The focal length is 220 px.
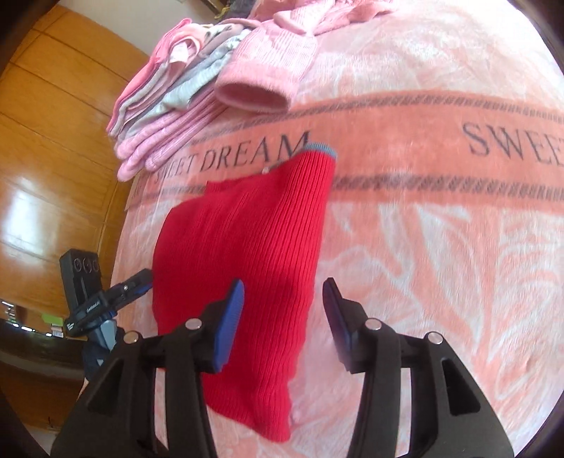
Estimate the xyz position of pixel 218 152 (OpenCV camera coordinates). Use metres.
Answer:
(-0.108, -0.131, 0.330)

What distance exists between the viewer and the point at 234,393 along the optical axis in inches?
5.86

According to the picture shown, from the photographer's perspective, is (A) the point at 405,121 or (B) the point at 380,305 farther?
(A) the point at 405,121

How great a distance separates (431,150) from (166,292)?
1.050 feet

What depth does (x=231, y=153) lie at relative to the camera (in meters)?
0.309

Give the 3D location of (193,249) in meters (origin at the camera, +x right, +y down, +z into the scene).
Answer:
(-0.096, 0.019, 0.215)

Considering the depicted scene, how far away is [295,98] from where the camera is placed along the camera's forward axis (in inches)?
10.69

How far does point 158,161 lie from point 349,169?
0.442 meters

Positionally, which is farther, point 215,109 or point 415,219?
point 215,109

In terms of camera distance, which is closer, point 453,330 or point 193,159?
point 453,330

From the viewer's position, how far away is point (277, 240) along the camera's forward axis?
0.518 feet

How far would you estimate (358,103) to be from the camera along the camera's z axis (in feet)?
0.697

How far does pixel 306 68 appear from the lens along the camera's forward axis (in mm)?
260

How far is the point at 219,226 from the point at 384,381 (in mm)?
189

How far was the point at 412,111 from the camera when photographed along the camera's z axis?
17.3 cm

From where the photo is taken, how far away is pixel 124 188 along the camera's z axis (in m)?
1.315

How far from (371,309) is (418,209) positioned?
0.291 ft

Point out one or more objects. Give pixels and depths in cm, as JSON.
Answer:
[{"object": "bed", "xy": [441, 247], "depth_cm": 13.4}, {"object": "folded red sweater", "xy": [243, 254], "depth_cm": 16.9}]
